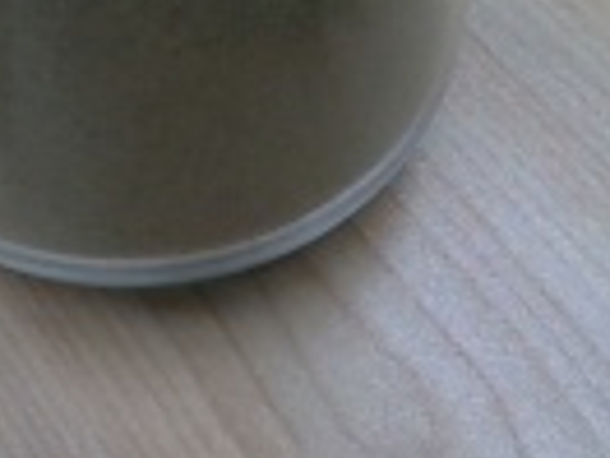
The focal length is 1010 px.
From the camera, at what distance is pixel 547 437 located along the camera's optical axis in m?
0.134

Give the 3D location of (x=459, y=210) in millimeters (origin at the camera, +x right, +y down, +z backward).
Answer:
(22, -2, -152)

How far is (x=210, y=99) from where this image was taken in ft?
0.358

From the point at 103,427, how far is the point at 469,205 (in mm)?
63

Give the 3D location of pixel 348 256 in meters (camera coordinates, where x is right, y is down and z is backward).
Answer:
(0.006, 0.004, -0.146)

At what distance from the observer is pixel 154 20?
0.099 metres

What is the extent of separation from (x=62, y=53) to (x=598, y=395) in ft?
0.275

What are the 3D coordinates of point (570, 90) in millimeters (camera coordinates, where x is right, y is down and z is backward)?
(41, -22, -165)

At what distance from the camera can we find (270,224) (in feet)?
0.425

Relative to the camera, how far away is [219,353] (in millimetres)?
137

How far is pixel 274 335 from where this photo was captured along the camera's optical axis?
0.139m

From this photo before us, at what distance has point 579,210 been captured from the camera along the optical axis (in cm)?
15.3

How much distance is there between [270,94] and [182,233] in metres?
0.023

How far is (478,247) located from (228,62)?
0.188 ft

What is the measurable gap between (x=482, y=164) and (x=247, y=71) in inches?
2.31

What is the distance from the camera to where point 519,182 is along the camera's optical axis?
0.509ft

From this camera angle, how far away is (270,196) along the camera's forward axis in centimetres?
12.6
